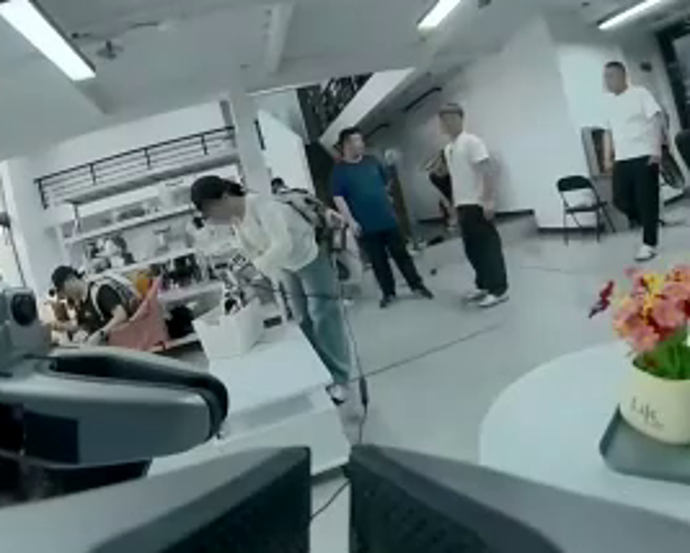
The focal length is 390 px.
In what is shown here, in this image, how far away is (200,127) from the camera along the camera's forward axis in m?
4.185

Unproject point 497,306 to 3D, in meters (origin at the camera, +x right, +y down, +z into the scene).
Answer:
(1.149, 0.229, 2.854)

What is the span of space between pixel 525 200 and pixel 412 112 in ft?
6.238

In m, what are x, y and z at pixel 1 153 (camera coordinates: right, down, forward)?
(-3.651, -1.272, 3.189)

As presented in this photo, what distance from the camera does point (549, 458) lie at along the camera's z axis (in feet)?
1.347

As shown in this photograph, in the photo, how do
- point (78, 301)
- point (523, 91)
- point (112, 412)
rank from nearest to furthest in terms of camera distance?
point (112, 412) < point (78, 301) < point (523, 91)

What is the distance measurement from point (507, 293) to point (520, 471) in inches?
113.23

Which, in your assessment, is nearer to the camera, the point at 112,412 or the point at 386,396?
the point at 112,412

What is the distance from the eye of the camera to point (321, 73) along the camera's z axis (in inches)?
158.22

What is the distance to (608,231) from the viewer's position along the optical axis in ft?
13.102

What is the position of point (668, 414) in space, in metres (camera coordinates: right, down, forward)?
(0.356, 0.156, 0.353)

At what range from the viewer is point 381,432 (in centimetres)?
169.4

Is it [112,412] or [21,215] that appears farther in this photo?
[21,215]

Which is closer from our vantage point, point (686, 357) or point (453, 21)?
point (686, 357)

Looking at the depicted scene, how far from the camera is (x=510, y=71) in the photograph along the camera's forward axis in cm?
445.8

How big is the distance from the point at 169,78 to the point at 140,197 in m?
1.263

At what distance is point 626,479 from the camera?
33.4 centimetres

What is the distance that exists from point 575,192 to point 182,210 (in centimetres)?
431.8

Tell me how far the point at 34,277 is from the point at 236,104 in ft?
10.386

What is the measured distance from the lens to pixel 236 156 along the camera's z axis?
393.2cm

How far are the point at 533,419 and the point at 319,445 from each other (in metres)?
1.117

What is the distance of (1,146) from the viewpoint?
10.427ft

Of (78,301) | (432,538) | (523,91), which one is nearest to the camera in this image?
(432,538)
